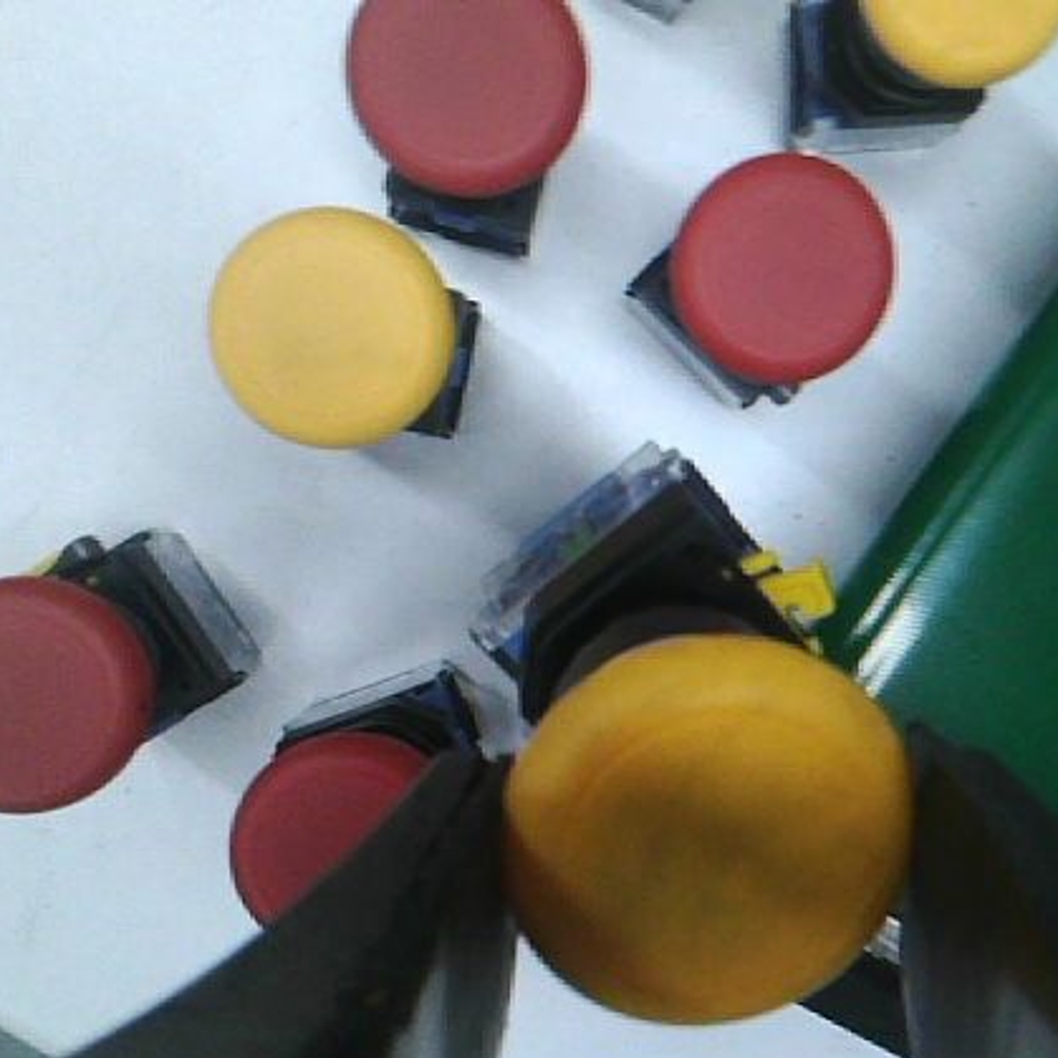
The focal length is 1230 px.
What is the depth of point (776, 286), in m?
0.209
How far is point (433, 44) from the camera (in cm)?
19.7
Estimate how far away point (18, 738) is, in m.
0.199
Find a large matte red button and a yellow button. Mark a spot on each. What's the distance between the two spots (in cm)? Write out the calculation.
Large matte red button: pixel (784, 246), depth ≈ 20.9 cm
Yellow button: pixel (334, 314), depth ≈ 19.9 cm
Gap in the image plane ≈ 7.4 cm
Depth gap = 20.9 - 19.9 = 1.0 cm
Distance = √(gap in the image plane² + depth gap²) = √(7.4² + 1.0²) = 7.5 cm
